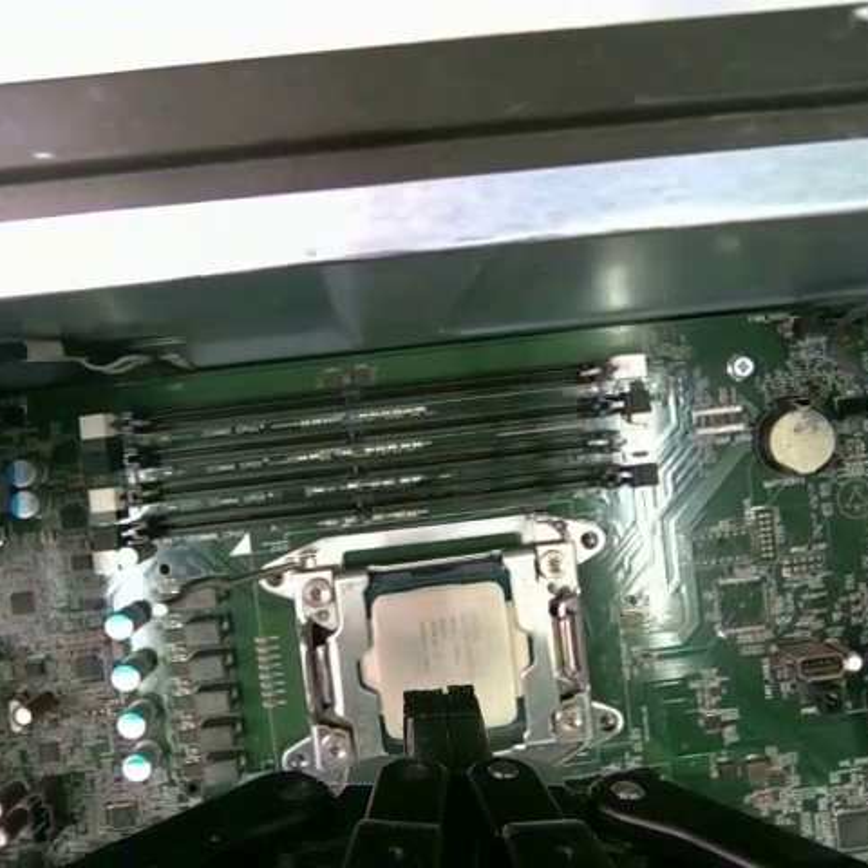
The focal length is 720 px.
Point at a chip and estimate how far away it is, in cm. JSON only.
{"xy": [445, 633], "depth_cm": 20.6}
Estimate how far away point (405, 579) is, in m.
0.208
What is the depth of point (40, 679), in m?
0.211
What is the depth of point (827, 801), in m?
0.220
